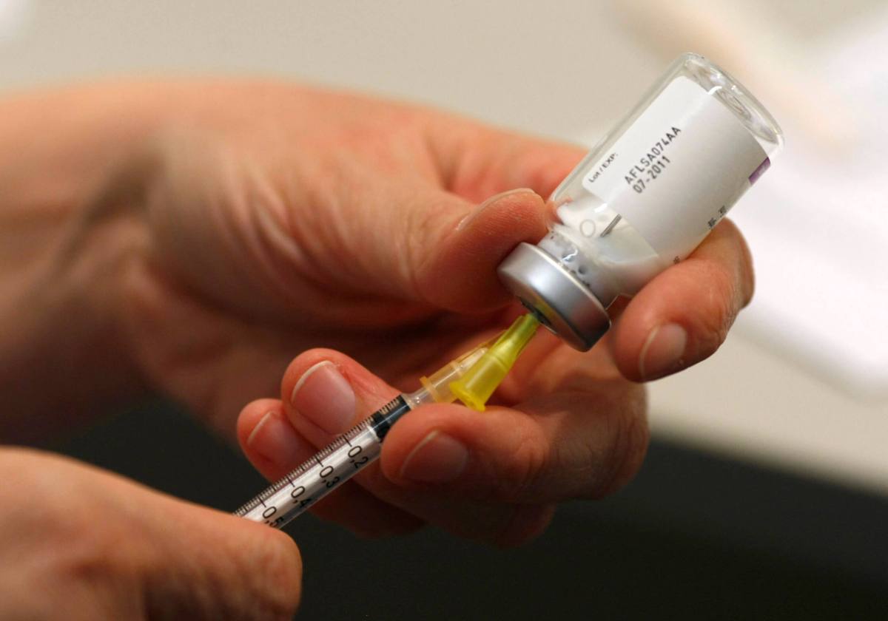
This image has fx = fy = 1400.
- Where along the depth axis is the silver metal cap @ (554,296), counting from the camera?
Options: 7.7 cm | 1.7 cm | 16.4 cm | 3.7 cm
- 16.4 cm
- Measure the silver metal cap @ (554,296) for me, longest side.
- 1.5 cm
- the white label @ (676,168), width
- 1.8 cm
- width of the vial @ (642,197)?
- 1.7 cm
- How far is the vial @ (642,197) from where the picture was taken?
Options: 37.8 cm | 57.5 cm | 24.9 cm | 16.4 cm
- 16.4 cm
